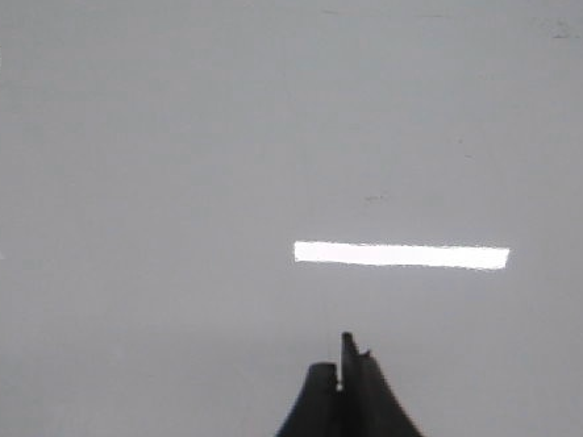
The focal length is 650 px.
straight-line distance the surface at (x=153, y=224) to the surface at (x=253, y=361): 8.7 centimeters
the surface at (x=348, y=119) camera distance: 33.6 centimeters
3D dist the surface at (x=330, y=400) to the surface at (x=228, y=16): 29.0 centimeters
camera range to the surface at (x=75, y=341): 33.7 centimeters
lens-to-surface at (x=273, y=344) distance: 32.7 centimeters
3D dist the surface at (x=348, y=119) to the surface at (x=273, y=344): 12.2 centimeters
